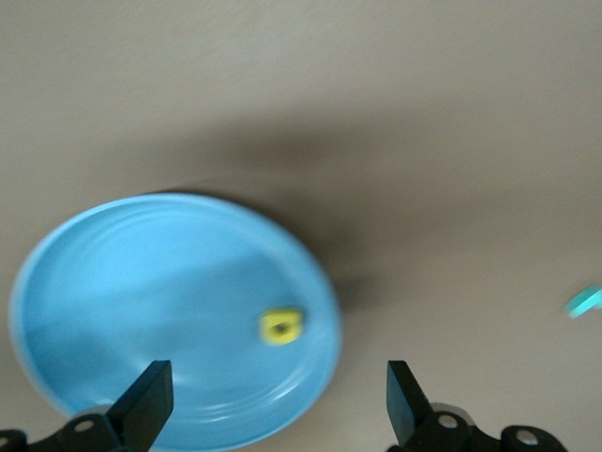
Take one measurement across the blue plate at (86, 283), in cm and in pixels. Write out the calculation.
Real size ≈ 19.9 cm
Edge pixels: (23, 263), (331, 376)
Apparent size = √((331 - 23)² + (376 - 263)²) = 328 px
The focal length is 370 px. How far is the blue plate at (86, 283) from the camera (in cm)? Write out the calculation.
Distance from the camera = focal length × real size / apparent size = 370 × 19.9 / 328 = 22.4 cm
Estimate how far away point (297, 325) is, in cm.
24.6
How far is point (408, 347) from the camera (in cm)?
27.6
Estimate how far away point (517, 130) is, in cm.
22.1
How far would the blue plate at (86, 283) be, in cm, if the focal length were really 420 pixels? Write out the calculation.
Distance from the camera = focal length × real size / apparent size = 420 × 19.9 / 328 = 25.5 cm
